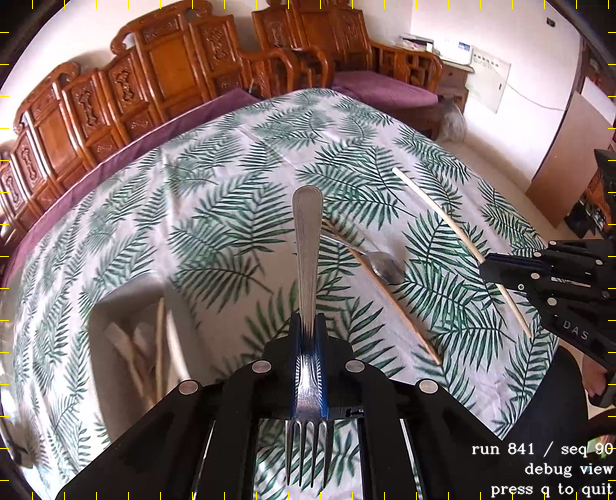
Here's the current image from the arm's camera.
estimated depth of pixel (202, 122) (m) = 0.74
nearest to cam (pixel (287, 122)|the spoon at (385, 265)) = spoon at (385, 265)
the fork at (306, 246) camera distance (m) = 0.15
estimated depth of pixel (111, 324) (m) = 0.20
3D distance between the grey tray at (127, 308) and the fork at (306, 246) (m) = 0.22
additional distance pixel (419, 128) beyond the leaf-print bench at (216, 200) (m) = 0.61
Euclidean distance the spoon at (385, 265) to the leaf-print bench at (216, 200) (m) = 0.25
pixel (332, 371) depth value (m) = 0.08
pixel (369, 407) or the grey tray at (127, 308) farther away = grey tray at (127, 308)
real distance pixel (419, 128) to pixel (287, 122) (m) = 0.84
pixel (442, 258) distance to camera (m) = 0.25
